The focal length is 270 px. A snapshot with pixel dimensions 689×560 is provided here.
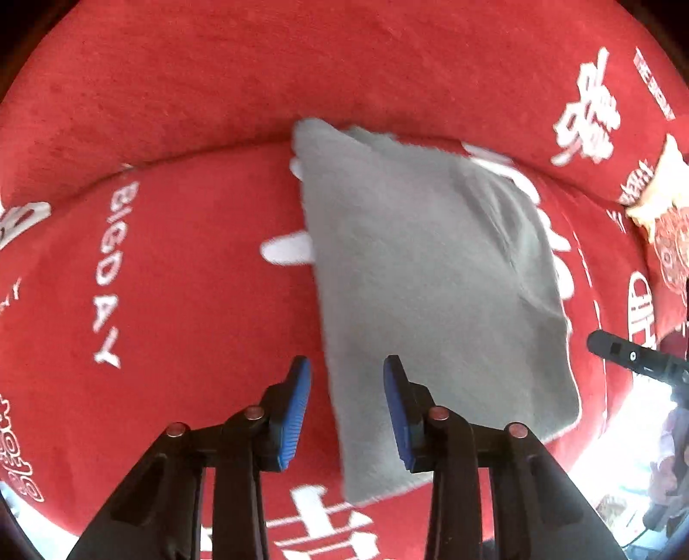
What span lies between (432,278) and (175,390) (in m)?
0.201

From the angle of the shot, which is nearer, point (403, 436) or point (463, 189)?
point (403, 436)

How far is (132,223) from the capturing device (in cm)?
18.8

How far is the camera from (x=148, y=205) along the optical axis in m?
0.195

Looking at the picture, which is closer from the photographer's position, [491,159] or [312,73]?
[312,73]

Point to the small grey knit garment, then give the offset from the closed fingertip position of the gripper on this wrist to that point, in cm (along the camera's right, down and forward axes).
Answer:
[431, 276], offset (5.8, -4.5, 4.3)

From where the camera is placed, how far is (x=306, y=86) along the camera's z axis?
0.162m

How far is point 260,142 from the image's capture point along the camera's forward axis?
228mm

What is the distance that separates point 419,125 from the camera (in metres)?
0.232

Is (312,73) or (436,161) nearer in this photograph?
(312,73)

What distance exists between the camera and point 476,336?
0.536ft

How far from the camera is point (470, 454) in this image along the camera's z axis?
0.194 ft

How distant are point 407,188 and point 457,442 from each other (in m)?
0.187

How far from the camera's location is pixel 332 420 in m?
0.166

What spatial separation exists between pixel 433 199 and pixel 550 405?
197 millimetres

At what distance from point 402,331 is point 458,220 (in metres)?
0.107

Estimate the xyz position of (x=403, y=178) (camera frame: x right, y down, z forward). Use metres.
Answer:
(0.048, -0.094, 0.206)

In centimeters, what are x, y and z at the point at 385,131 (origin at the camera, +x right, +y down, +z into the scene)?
(4.2, -16.9, 24.3)
